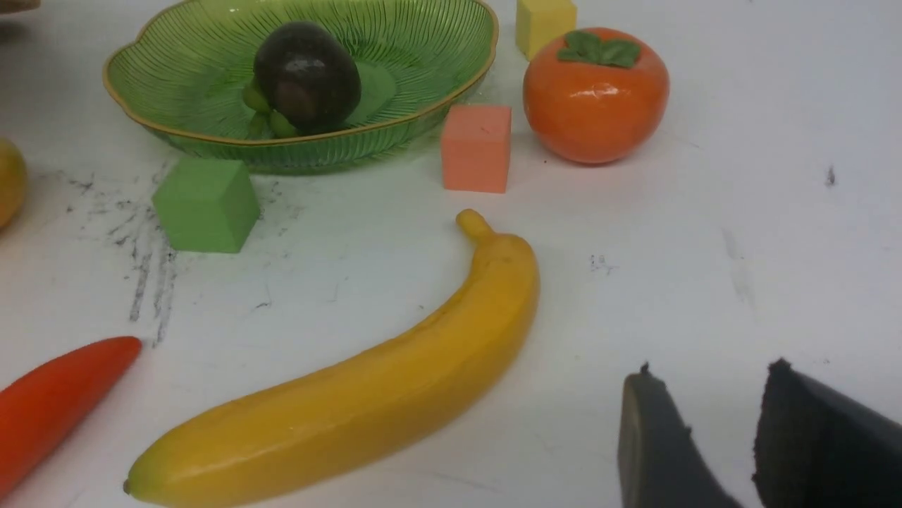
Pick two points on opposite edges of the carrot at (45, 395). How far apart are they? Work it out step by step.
Physical size ≈ 2.8 cm
Edge pixels: (25, 375), (76, 426)
Apparent size = √((76 - 25)² + (426 - 375)²) = 72 px
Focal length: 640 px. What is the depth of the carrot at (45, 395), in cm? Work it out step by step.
Distance = focal length × physical size / apparent size = 640 × 2.8 / 72 = 24.9 cm
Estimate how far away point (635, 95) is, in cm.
32.7
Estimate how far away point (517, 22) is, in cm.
47.5
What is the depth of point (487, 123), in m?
0.341
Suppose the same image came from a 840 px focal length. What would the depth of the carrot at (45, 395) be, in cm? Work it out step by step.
Distance = focal length × physical size / apparent size = 840 × 2.8 / 72 = 32.7 cm
